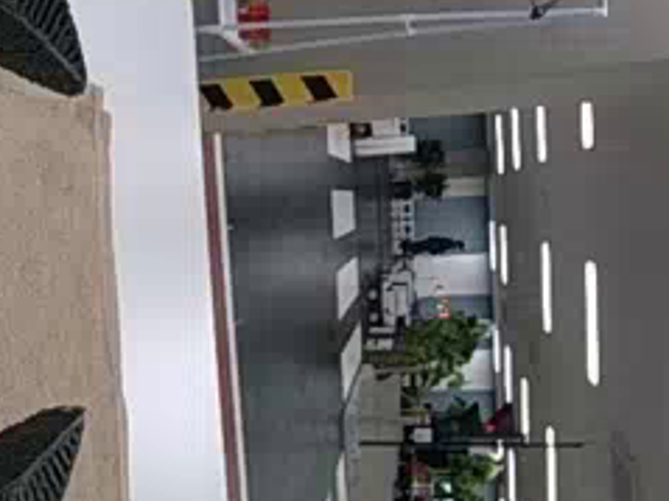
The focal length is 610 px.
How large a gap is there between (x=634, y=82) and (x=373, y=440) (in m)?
5.535

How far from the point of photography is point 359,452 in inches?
271.76

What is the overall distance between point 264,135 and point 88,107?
375.8 centimetres

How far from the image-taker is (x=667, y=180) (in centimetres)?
414.9

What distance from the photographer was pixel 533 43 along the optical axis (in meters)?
1.963

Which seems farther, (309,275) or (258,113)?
(309,275)

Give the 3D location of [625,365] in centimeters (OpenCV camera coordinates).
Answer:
(249.5, 98.5, 520.5)

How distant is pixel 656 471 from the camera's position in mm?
4572

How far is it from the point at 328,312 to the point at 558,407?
10.884 ft

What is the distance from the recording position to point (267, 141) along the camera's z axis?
13.582 ft

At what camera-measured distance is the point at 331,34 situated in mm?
2025

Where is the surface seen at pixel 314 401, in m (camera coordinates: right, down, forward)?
(-0.169, 1.293, 5.189)

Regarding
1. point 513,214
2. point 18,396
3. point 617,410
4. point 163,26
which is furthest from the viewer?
point 513,214

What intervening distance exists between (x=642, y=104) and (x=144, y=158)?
4838 mm

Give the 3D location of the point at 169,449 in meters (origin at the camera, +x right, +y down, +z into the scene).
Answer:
(-0.144, 0.174, 0.527)

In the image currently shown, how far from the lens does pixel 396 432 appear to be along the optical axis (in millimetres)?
7365

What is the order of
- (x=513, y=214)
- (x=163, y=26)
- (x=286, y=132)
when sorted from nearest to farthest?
(x=163, y=26)
(x=286, y=132)
(x=513, y=214)

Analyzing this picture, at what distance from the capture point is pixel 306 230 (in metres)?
5.315

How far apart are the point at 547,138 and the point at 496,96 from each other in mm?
5245

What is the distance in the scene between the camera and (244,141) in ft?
12.021

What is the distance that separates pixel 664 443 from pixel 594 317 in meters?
1.834

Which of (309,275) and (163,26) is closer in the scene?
(163,26)

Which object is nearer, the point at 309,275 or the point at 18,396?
the point at 18,396
